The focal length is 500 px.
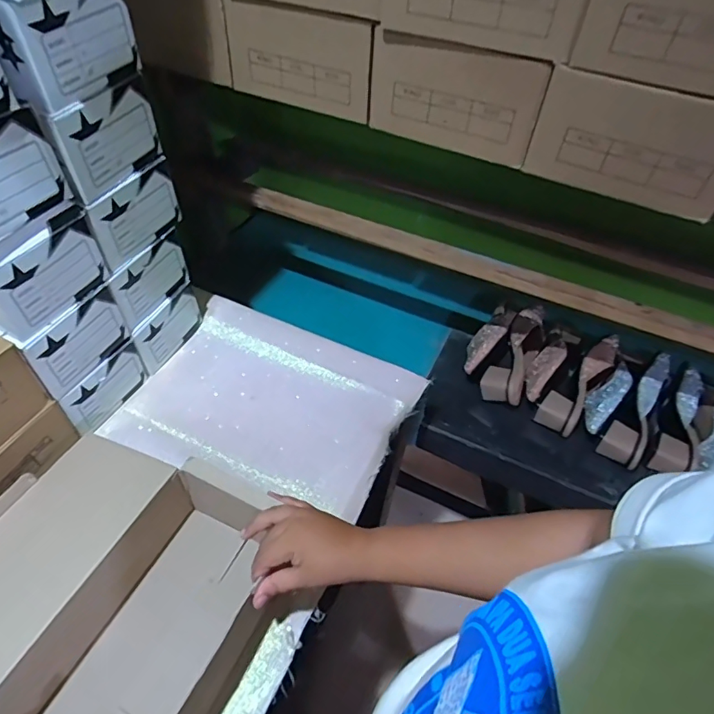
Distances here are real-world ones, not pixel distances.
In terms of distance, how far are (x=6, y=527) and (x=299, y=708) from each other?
835 mm

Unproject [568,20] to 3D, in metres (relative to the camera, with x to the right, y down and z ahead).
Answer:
(0.186, -0.297, 0.440)

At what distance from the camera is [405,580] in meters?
0.443

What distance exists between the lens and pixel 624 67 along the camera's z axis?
450 mm

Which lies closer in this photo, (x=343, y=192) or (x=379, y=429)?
(x=379, y=429)

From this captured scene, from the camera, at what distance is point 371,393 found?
28.33 inches

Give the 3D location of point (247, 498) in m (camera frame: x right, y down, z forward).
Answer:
(-0.112, 0.145, 0.513)

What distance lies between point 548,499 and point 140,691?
24.32 inches

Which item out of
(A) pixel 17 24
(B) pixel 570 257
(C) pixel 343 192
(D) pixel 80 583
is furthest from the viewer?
(C) pixel 343 192

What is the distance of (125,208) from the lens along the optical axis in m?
0.566

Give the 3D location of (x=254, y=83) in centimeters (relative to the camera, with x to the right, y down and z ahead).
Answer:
(-13.2, -35.1, 64.0)

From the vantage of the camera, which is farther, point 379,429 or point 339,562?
point 379,429

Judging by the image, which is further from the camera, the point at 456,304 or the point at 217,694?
the point at 456,304

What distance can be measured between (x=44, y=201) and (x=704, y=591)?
56.5cm

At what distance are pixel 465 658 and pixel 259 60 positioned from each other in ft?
2.154

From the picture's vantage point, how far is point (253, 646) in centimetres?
51.0

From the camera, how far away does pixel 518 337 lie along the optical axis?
90.7cm

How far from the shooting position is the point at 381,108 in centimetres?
58.8

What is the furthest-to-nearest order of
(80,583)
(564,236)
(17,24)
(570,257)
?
(570,257) > (564,236) > (80,583) > (17,24)

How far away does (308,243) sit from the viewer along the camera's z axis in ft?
3.823

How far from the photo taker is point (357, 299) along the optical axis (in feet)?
3.470

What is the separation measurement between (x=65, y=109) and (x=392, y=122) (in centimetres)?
34.2

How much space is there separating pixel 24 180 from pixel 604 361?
864 mm
